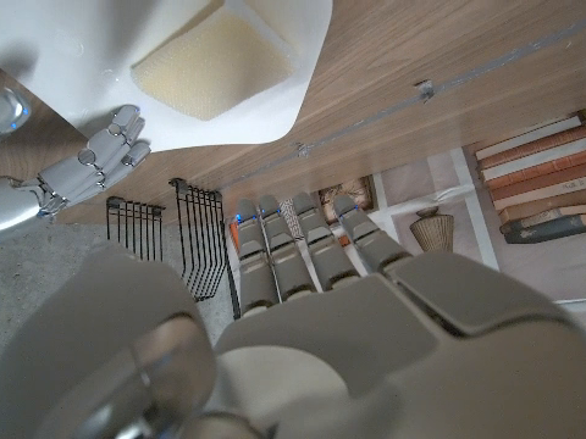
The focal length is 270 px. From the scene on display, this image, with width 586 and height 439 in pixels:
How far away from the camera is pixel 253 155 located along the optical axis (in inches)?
16.38

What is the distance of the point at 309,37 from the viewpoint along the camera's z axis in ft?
0.679

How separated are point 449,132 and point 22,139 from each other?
0.564 m

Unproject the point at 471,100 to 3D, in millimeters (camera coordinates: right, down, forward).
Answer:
(215, -133, 362)

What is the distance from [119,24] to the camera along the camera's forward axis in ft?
0.524

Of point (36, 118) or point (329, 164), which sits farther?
point (329, 164)

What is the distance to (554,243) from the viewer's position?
1.515 feet

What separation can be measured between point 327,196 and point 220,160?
355 millimetres

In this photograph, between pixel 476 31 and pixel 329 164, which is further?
pixel 329 164

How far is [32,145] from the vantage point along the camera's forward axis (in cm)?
27.6

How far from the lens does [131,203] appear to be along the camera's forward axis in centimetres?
53.5

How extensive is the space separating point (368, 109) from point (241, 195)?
1.243 ft

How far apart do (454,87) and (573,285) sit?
0.349 m

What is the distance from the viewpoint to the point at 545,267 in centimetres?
46.7

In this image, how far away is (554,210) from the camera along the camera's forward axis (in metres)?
0.463

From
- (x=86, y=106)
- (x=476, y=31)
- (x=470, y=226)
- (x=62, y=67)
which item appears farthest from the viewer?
(x=470, y=226)

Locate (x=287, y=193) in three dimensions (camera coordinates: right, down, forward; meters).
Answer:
(-0.018, -0.061, 0.695)
